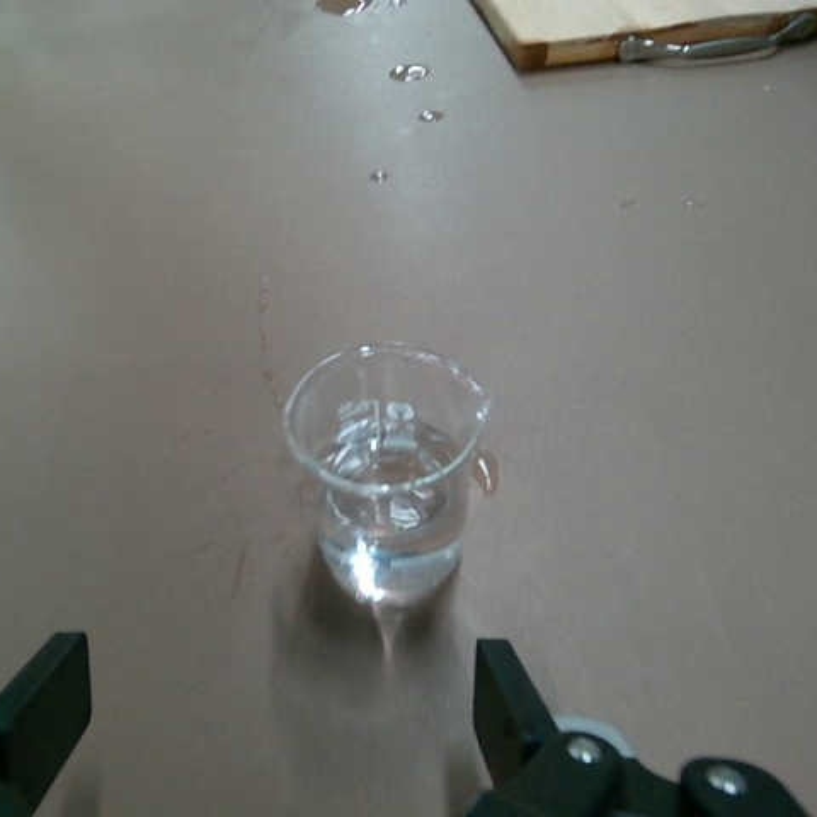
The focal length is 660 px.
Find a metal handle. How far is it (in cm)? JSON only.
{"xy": [635, 50], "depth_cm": 39.9}
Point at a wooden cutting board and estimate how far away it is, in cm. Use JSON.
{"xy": [540, 33], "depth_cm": 40.8}
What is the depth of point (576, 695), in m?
0.17
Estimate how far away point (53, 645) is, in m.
0.14
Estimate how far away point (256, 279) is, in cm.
29.5
